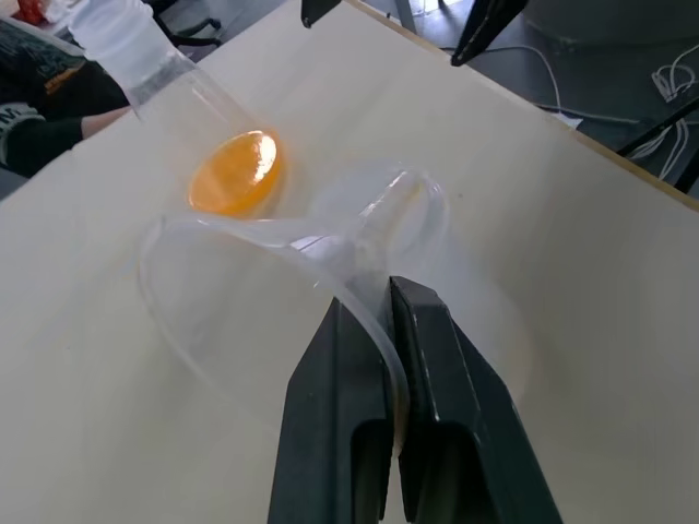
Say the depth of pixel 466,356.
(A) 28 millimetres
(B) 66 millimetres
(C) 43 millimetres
(B)
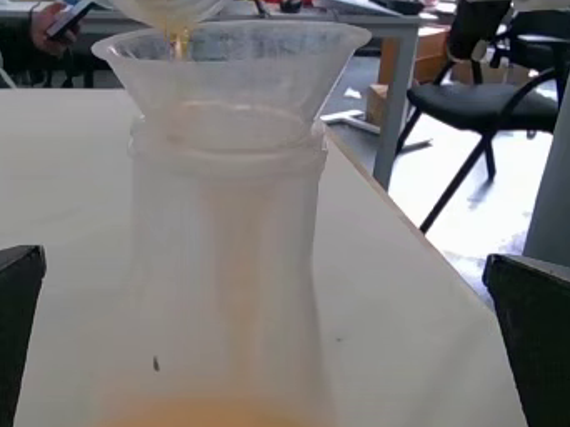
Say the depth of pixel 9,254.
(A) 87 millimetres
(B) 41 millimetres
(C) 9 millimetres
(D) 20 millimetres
(A)
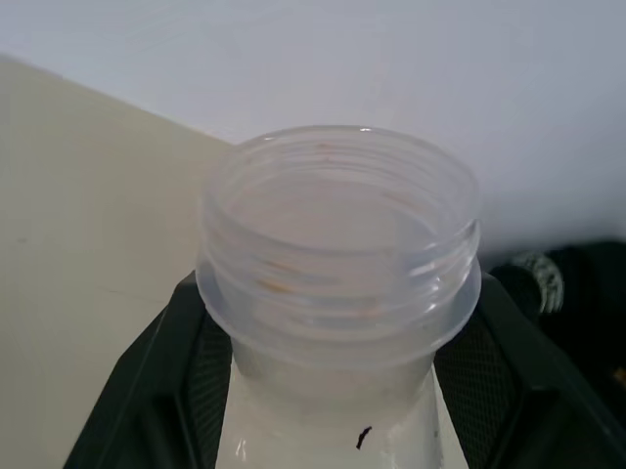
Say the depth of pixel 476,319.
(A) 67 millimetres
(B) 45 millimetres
(A)
